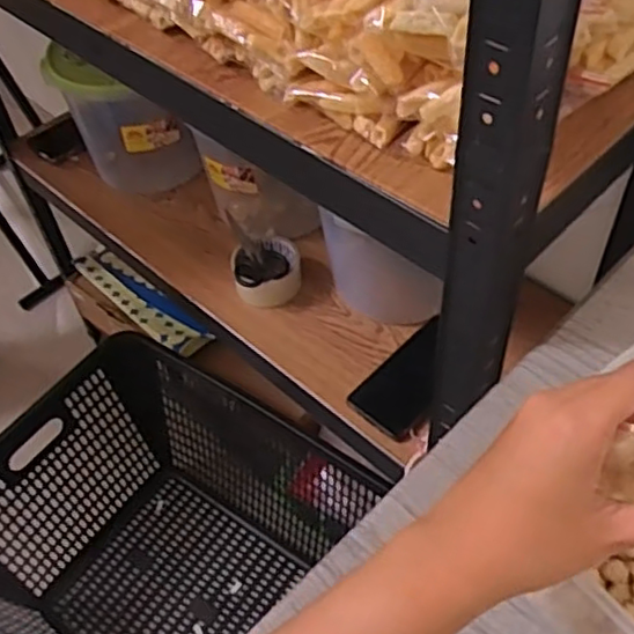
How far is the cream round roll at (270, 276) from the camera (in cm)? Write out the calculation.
Endpoints: (272, 237), (272, 308)
Real size ≈ 9.3 cm
Apparent size = 308 - 237 = 71 px
Focal length ≈ 720 px
Depth = focal length × real size / apparent size = 720 × 9.3 / 71 = 94.3 cm
